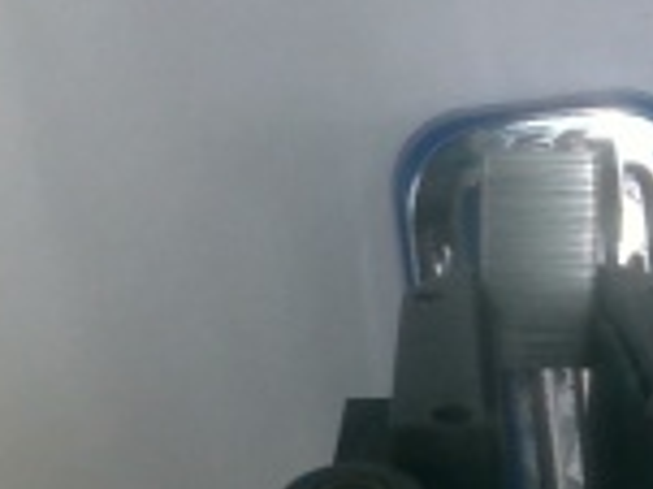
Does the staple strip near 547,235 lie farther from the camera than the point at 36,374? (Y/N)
N.
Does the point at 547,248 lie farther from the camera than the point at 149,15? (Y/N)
N.
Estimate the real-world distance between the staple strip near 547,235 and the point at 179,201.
9.2 centimeters.
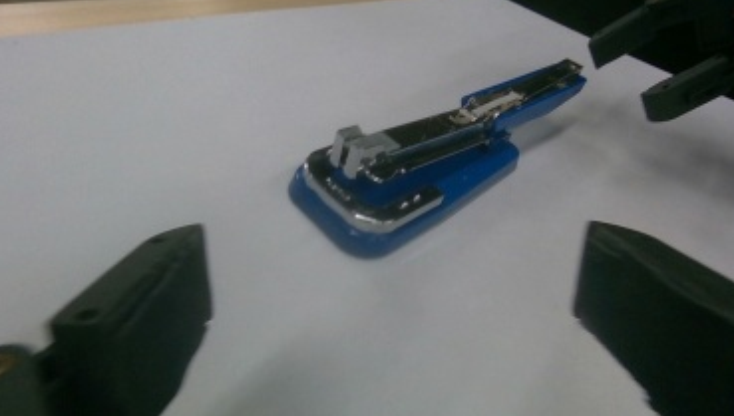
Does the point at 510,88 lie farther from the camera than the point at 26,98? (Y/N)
Y.
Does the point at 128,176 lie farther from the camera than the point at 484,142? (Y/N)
N.
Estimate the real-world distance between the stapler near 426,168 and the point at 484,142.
4.6 centimeters.
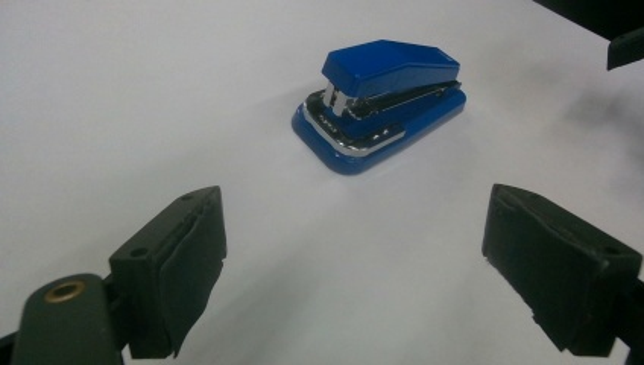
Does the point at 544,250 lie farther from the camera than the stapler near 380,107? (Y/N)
N.
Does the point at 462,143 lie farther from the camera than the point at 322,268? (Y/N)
Y.
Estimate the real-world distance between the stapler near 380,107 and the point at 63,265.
17.2 centimeters.
